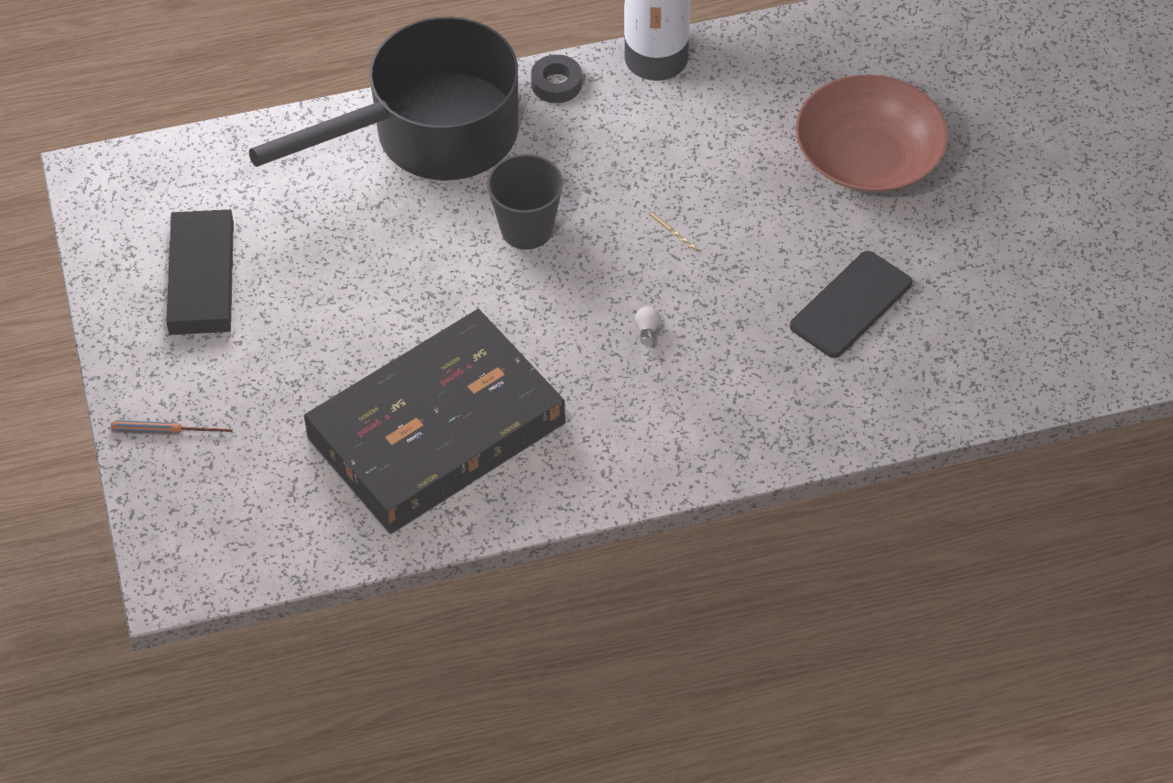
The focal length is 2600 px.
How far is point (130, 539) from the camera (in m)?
2.721
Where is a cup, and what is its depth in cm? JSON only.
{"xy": [525, 199], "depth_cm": 295.9}
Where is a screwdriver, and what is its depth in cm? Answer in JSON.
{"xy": [157, 427], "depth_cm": 279.0}
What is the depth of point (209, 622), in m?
2.668
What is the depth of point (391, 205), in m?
2.978
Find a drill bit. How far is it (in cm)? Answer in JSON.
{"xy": [671, 229], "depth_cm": 294.9}
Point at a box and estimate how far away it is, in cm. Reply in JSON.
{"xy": [200, 272], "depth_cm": 289.3}
